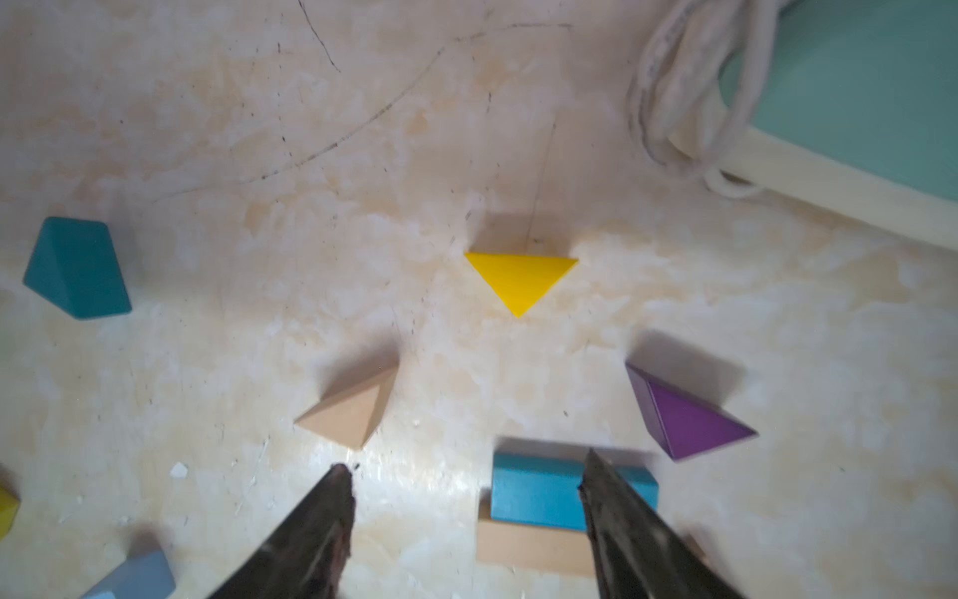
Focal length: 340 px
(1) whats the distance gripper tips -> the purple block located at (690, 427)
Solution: Around 13.1 cm to the purple block located at (690, 427).
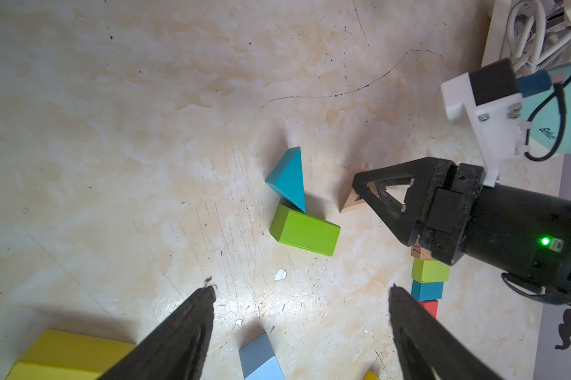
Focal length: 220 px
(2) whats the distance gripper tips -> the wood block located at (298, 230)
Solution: Around 10.0 cm to the wood block located at (298, 230).
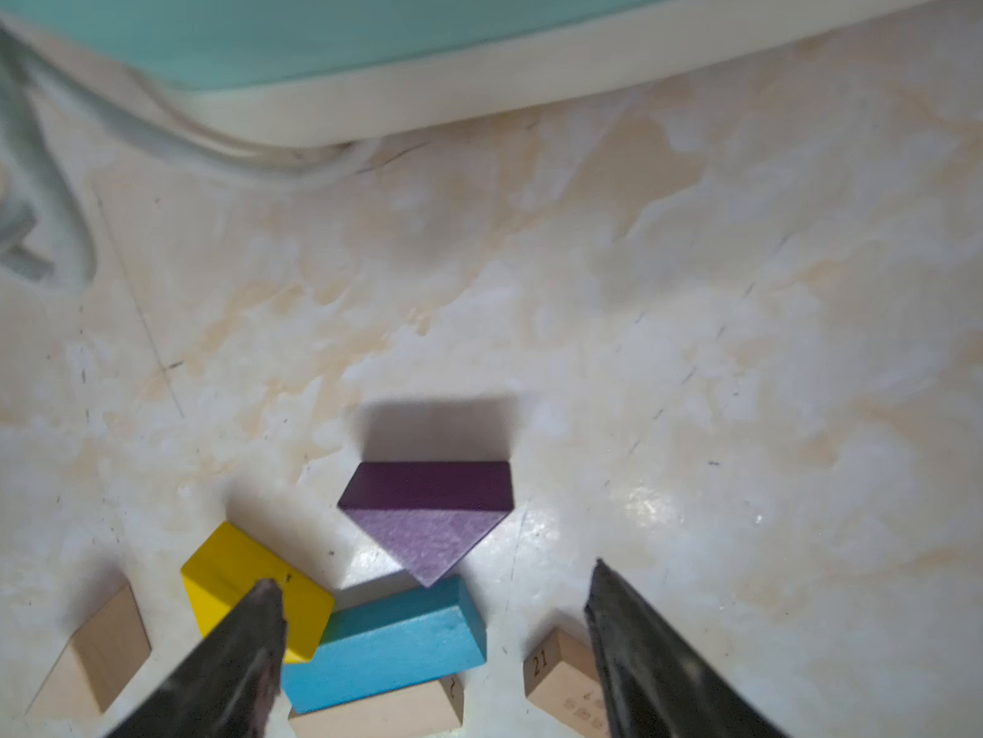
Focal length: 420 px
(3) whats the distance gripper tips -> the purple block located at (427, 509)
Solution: Around 4.1 cm to the purple block located at (427, 509).
